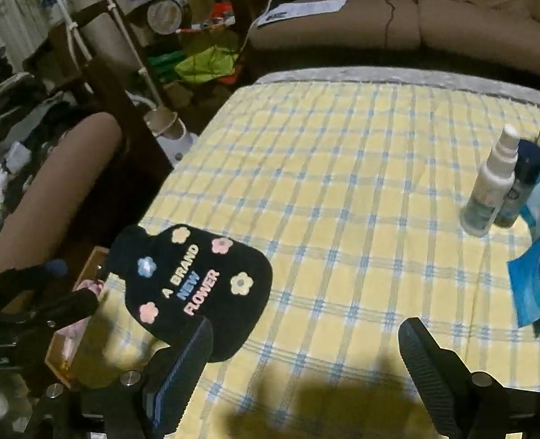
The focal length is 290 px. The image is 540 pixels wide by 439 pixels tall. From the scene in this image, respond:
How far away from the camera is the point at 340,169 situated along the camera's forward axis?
31.4 cm

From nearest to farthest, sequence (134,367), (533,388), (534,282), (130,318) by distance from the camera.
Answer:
(533,388) < (534,282) < (134,367) < (130,318)

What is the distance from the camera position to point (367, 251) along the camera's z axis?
243 mm

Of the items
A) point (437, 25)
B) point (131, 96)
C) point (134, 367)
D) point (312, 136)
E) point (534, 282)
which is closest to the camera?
point (534, 282)

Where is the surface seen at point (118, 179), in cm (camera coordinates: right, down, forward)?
(-45.6, -12.4, 78.6)

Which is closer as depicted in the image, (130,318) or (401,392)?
(401,392)

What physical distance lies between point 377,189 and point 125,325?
29.9 centimetres

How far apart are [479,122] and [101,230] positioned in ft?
2.97

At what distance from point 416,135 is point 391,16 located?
722 mm

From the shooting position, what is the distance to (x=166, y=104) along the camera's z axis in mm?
1193

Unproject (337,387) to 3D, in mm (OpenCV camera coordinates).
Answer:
(46, 121, 182)

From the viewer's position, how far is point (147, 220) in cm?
35.8

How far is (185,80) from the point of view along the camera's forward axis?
1229mm

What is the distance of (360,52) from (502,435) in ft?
3.34

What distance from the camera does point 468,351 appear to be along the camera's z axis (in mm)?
163

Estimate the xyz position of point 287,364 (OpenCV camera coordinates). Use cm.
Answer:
(1.1, 11.0, 20.4)

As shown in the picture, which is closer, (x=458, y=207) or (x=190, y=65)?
(x=458, y=207)

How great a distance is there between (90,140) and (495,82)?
3.119 ft

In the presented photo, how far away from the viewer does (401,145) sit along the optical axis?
0.31 metres

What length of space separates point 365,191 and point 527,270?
0.580ft

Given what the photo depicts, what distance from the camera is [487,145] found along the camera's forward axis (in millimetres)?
277

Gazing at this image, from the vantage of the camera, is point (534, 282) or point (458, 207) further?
point (458, 207)

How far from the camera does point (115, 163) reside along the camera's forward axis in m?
0.77
